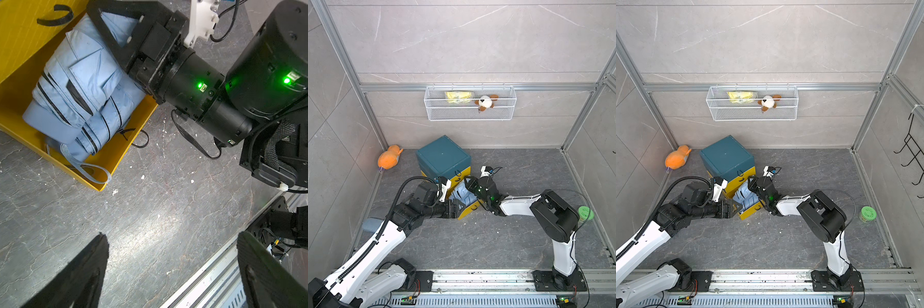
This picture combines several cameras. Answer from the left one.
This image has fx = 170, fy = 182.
The gap from the gripper tips to the folded light-blue umbrella at pixel (x=84, y=99) is around 158 mm.
